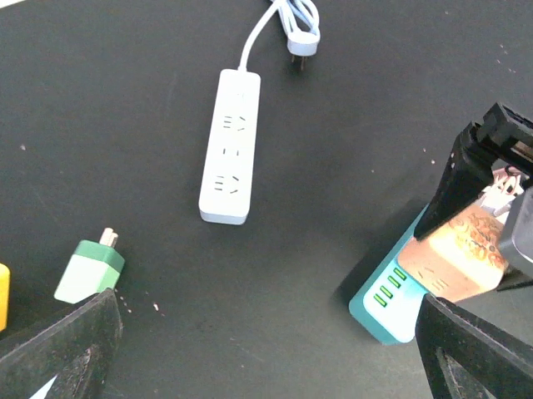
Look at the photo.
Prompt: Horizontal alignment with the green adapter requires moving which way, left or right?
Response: left

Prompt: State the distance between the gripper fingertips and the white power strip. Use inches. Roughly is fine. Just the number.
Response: 9

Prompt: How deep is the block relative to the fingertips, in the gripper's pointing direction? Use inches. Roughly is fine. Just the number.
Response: 6

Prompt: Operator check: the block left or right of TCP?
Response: right

